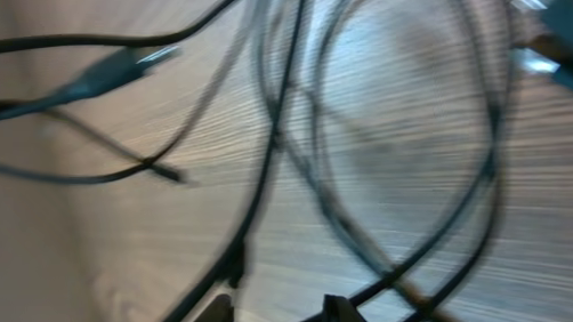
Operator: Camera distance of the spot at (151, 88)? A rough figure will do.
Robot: 35 centimeters
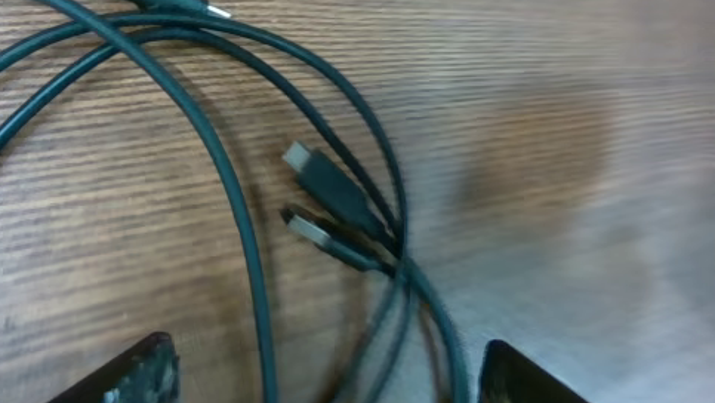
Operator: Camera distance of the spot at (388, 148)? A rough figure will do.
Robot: 16 centimeters
